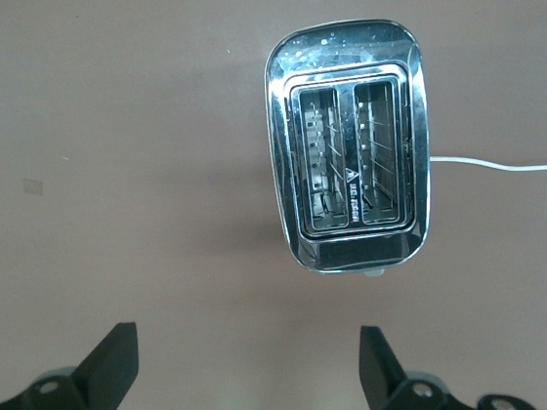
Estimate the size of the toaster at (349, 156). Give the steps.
Real size ≈ 24.8 cm
Edges: (340, 21), (358, 271)
Apparent size = sqrt((358 - 340)^2 + (271 - 21)^2) = 251 px
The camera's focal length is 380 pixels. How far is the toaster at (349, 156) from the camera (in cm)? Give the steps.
Distance from the camera = focal length * real size / apparent size = 380 * 24.8 / 251 = 37.5 cm
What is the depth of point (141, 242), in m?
0.599
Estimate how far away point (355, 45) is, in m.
0.347
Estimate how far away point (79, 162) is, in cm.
57.1
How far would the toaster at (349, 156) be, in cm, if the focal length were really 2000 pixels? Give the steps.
Distance from the camera = focal length * real size / apparent size = 2000 * 24.8 / 251 = 197.6 cm
